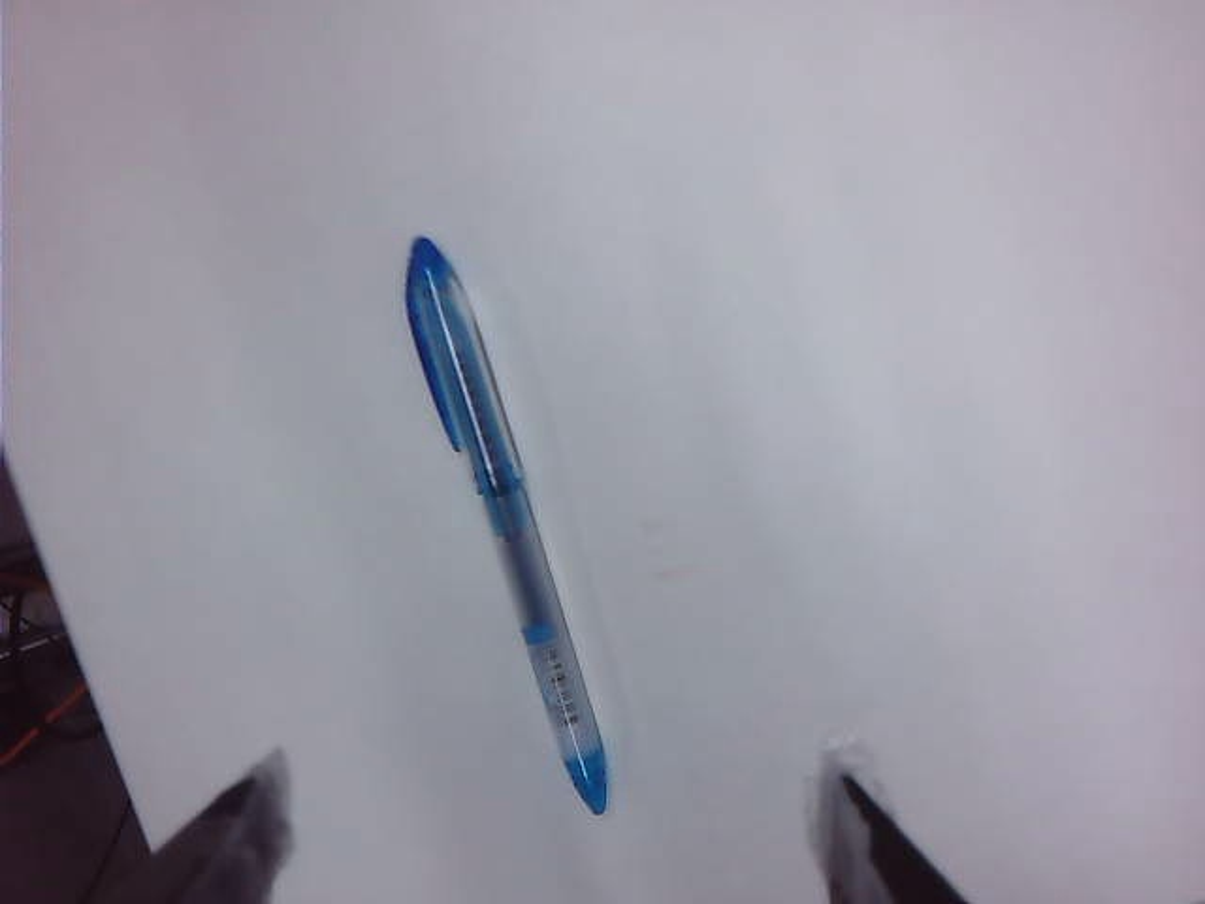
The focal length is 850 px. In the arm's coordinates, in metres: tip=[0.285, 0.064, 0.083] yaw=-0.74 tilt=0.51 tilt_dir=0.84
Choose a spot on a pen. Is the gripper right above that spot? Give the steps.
Pen: pixel (507, 518)
Going straight down, the gripper lands at: (590, 568)
Gap right in the picture ≈ -0.021 m
Gap up in the picture ≈ 0.014 m
Picture right, in the arm's axes = (cos(yaw), sin(yaw)) = (cos(-0.74), sin(-0.74)) = (0.738, -0.674)
Picture up, in the arm's axes = (-sin(yaw), cos(yaw)) = (0.674, 0.738)
Move = gap right × picture right + gap up × picture up = -0.021 × (0.738, -0.674) + 0.014 × (0.674, 0.738) = (-0.006, 0.024) m
New position = tip + move = (0.285, 0.064) + (-0.006, 0.024) = (0.279, 0.088) m
Length of the move = √((-0.006)² + 0.024²) = 0.025 m
Lined up (within 0.02 m)? 0.025 ≥ 0.02, so no
